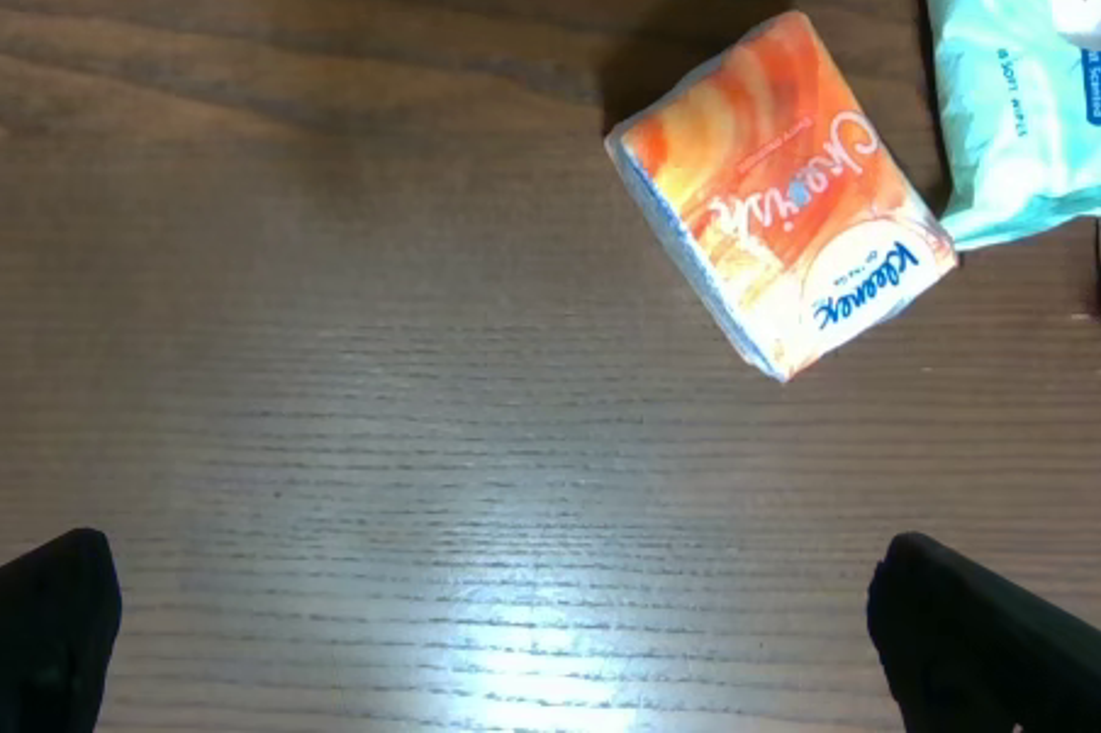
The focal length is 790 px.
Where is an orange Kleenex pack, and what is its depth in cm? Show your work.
Pixel: (805, 237)
Edge pixels: (697, 72), (863, 330)
Size in the image = sqrt((863 - 697)**2 + (330 - 72)**2) = 307 px
Actual size ~ 7.2 cm
Distance = focal length * actual size / size in the image = 790 * 7.2 / 307 = 18.5 cm
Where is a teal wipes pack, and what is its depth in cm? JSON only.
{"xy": [1080, 127], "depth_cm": 18.0}
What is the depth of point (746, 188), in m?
0.180
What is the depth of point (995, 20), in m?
0.182
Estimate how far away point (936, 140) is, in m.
0.210
